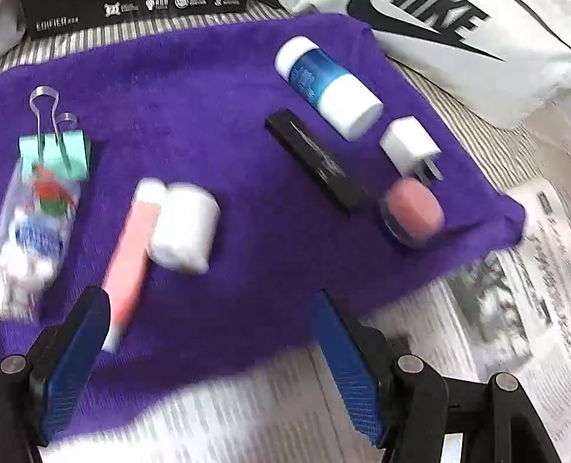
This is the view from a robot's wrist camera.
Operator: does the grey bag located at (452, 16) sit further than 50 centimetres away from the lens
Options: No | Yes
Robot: No
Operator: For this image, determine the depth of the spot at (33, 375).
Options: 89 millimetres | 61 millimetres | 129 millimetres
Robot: 61 millimetres
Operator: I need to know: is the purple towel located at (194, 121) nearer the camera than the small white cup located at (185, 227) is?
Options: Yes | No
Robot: No
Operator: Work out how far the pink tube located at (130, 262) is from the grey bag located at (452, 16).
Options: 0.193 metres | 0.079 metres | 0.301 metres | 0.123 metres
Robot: 0.301 metres
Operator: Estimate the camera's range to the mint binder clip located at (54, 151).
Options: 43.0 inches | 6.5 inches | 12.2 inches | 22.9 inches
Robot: 6.5 inches
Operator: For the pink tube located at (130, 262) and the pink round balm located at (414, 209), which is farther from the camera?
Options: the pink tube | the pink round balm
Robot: the pink round balm
